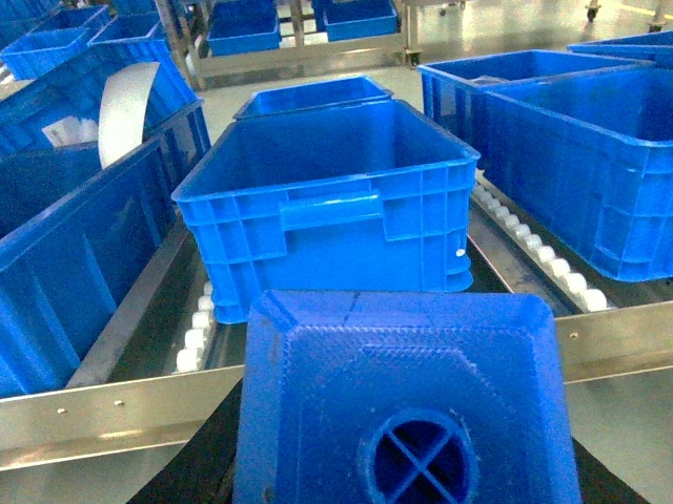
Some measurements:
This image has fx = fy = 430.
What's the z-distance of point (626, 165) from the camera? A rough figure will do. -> 44 centimetres
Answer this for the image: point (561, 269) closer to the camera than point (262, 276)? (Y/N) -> N
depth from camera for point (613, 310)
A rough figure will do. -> 43 centimetres
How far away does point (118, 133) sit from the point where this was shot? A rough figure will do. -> 73 centimetres
